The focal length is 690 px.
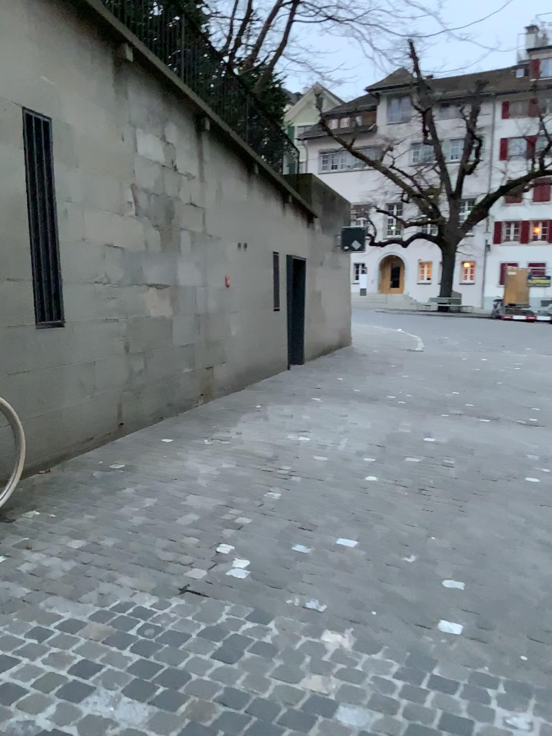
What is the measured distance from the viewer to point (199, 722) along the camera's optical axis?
81.0 inches

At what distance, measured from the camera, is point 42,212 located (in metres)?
4.75

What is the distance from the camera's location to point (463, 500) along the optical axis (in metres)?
4.44

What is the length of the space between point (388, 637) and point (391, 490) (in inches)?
77.5

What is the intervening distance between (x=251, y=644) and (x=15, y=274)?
2.95m

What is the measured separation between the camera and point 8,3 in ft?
14.7

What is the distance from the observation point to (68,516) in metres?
3.75

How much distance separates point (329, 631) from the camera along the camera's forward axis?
2673 mm

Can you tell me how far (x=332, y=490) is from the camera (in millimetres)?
4516

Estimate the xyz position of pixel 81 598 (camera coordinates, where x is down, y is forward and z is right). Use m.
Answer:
(0.94, 2.81, -0.79)

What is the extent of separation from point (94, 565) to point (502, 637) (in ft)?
5.82

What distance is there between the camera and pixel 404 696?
2.26 m

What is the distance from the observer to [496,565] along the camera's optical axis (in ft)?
11.2

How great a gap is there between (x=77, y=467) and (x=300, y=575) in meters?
2.10

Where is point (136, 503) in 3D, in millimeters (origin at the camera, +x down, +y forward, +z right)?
(790, 4021, -812)

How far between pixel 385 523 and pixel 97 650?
1973 millimetres

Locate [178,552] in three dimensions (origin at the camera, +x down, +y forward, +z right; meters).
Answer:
(0.89, 3.34, -0.47)
